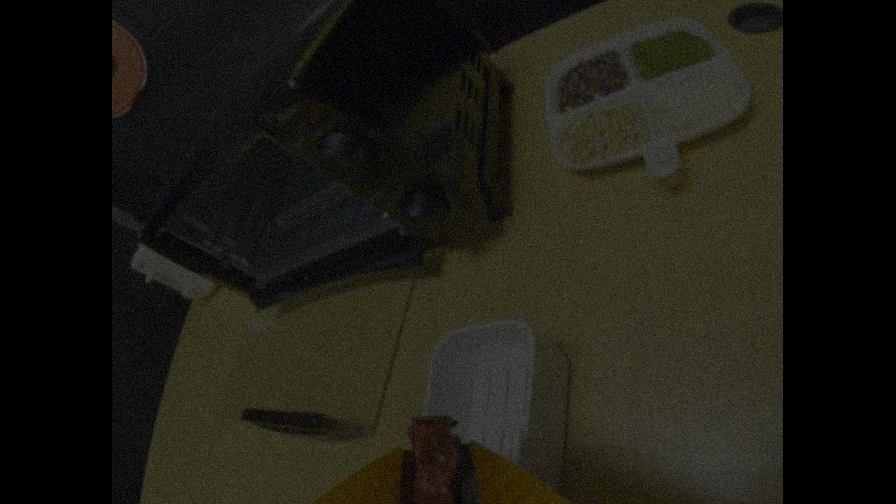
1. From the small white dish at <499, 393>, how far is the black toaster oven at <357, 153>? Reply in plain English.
My estimate is 183 mm.
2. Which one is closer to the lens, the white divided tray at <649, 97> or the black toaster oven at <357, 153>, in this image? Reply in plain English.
It's the black toaster oven.
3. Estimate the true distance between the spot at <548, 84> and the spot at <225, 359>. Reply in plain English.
It comes to 579 mm.
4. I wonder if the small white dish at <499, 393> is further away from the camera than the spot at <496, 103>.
No.
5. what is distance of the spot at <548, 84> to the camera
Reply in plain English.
The spot at <548, 84> sits about 409 mm away.
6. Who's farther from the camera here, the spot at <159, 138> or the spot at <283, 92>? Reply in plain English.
The spot at <159, 138> is further.
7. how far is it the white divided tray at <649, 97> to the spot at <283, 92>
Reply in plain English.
261 mm
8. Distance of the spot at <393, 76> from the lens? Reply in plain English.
297 mm, roughly.
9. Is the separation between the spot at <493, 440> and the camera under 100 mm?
No.
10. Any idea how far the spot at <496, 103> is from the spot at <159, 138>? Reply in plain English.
About 690 mm.
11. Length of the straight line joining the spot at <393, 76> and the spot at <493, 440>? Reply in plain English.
Looks like 276 mm.
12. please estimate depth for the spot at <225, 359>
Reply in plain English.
I'd say 593 mm.
